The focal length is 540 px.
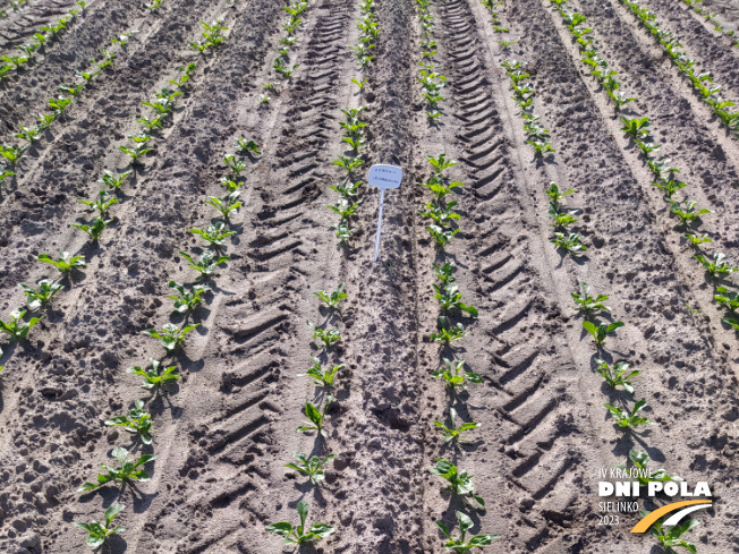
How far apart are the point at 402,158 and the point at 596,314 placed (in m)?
2.71

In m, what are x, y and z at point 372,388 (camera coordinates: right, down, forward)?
(0.02, 0.77, 3.73)

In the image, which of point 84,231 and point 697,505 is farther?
point 84,231

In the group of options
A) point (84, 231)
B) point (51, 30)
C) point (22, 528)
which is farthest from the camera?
point (51, 30)

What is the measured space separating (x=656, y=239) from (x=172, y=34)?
7.56 metres

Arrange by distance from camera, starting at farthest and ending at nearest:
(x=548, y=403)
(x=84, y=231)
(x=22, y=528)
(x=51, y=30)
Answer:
1. (x=51, y=30)
2. (x=84, y=231)
3. (x=548, y=403)
4. (x=22, y=528)

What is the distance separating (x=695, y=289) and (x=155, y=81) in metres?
6.97

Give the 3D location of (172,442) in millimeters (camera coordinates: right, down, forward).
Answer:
(-1282, 1079, 3504)

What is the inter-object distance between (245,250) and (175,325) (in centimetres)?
103

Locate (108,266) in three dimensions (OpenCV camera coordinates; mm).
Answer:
(-2245, -88, 4617)

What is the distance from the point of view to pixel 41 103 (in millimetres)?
6859

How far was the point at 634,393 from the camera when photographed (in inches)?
150

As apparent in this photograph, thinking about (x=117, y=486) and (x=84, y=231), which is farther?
(x=84, y=231)

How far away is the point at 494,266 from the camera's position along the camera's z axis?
489cm

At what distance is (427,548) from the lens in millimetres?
3053

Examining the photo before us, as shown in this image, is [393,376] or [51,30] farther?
[51,30]

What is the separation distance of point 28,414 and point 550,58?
762cm

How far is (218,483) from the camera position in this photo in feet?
10.9

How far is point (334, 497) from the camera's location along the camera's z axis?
128 inches

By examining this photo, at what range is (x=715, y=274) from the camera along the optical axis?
15.2 ft

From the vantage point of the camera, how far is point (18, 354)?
400 cm

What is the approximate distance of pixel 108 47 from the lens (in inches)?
324

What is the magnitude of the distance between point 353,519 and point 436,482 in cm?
60
